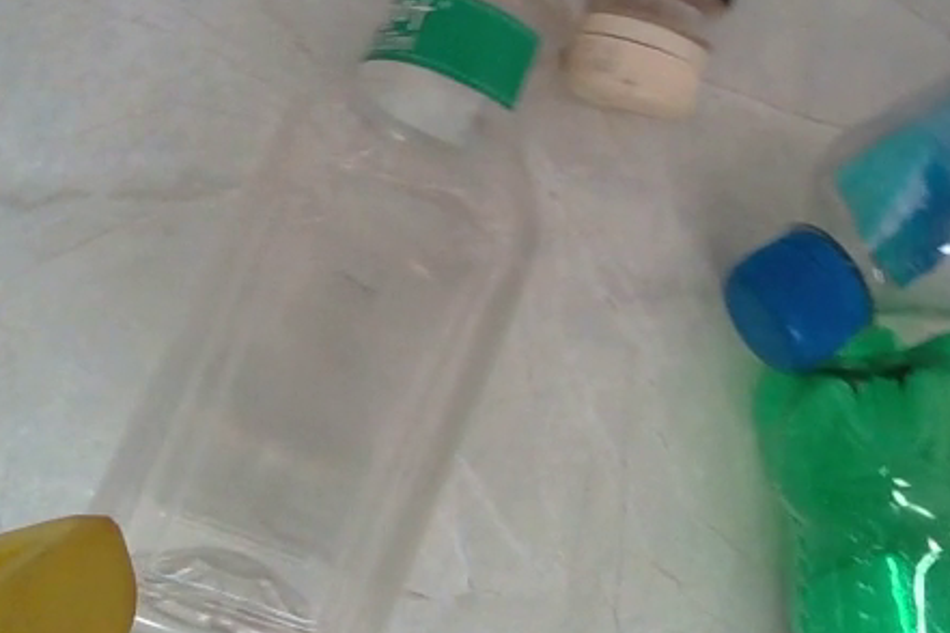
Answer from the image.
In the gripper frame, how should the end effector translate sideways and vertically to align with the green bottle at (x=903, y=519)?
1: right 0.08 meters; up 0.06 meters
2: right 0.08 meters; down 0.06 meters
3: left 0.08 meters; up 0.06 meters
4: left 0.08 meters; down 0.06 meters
2
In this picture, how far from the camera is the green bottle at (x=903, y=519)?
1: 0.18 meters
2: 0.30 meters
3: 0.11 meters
1
